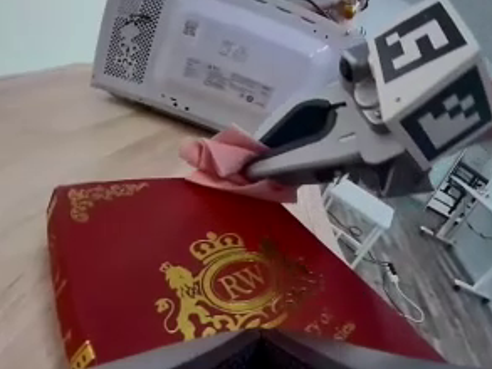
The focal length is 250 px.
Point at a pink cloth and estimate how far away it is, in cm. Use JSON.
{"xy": [219, 158], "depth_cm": 20.1}
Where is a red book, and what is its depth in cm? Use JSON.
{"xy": [155, 264], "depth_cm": 13.3}
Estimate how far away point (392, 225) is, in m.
2.611
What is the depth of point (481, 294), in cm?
207.3
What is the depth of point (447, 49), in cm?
10.4
